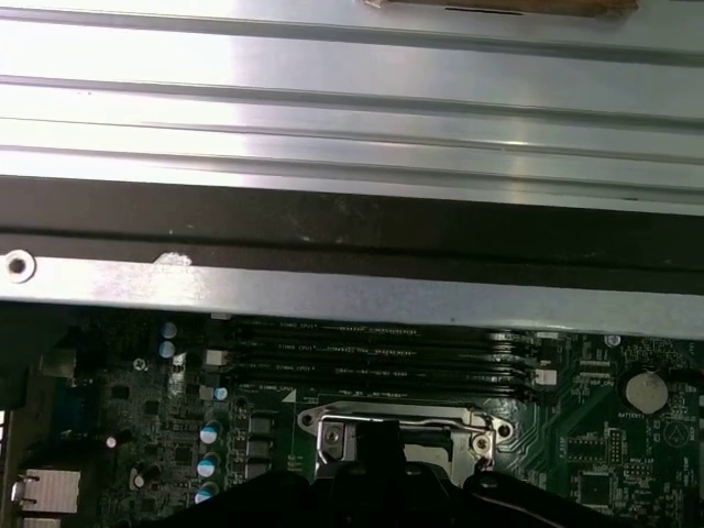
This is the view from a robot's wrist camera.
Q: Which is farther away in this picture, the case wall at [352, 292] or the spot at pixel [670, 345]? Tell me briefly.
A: The spot at pixel [670, 345] is further.
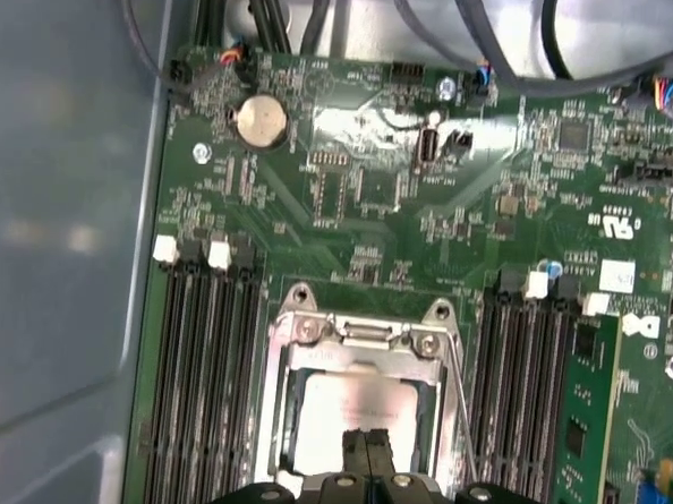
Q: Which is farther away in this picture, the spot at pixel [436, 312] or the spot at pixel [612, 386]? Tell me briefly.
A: The spot at pixel [436, 312] is further.
